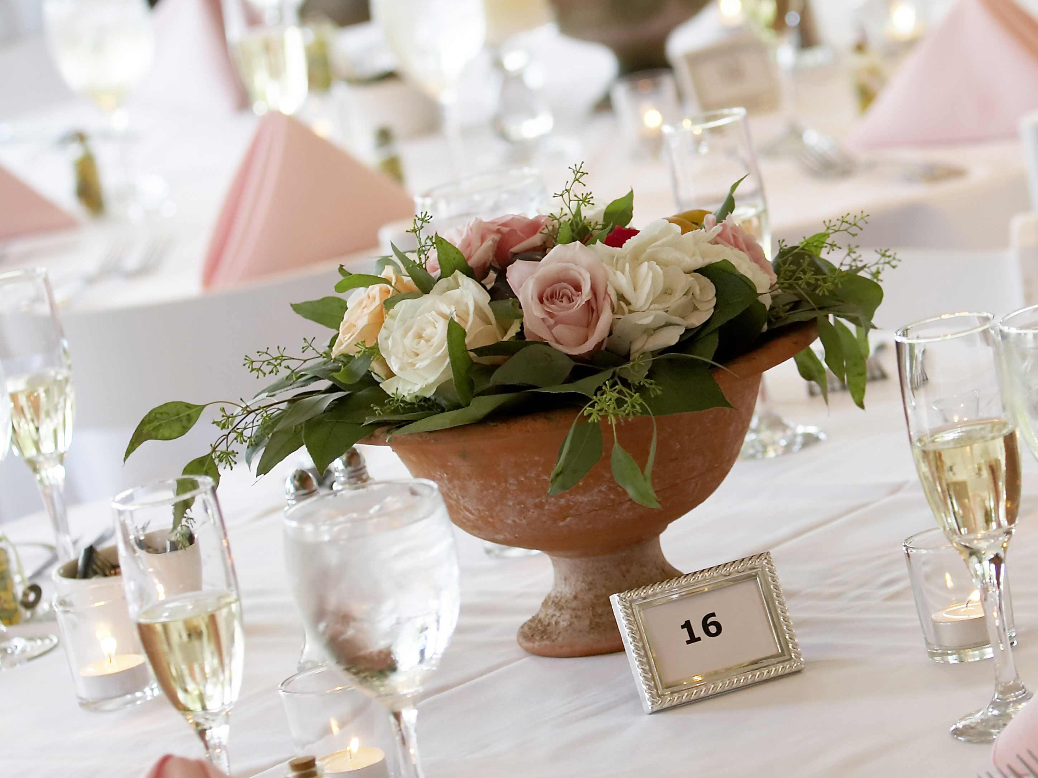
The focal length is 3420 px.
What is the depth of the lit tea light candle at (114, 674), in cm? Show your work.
Opposite edges: (77, 685), (149, 669)
Physical span ~ 4.0 cm
Apparent span = sqrt((149 - 77)**2 + (685 - 669)**2) = 74 px
Depth = focal length * physical span / apparent span = 3420 * 4.0 / 74 = 184.9 cm
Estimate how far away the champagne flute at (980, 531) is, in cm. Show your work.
Opposite edges: (931, 317), (994, 739)
Physical span ~ 20.0 cm
Apparent span = sqrt((994 - 931)**2 + (739 - 317)**2) = 427 px
Depth = focal length * physical span / apparent span = 3420 * 20.0 / 427 = 160.2 cm
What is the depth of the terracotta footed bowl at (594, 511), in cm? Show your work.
Opposite edges: (385, 444), (815, 328)
Physical span ~ 23.0 cm
Apparent span = sqrt((815 - 385)**2 + (444 - 328)**2) = 445 px
Depth = focal length * physical span / apparent span = 3420 * 23.0 / 445 = 176.8 cm
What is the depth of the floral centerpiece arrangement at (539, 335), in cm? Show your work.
Opposite edges: (249, 359), (863, 397)
Physical span ~ 31.2 cm
Apparent span = sqrt((863 - 249)**2 + (397 - 359)**2) = 615 px
Depth = focal length * physical span / apparent span = 3420 * 31.2 / 615 = 173.5 cm
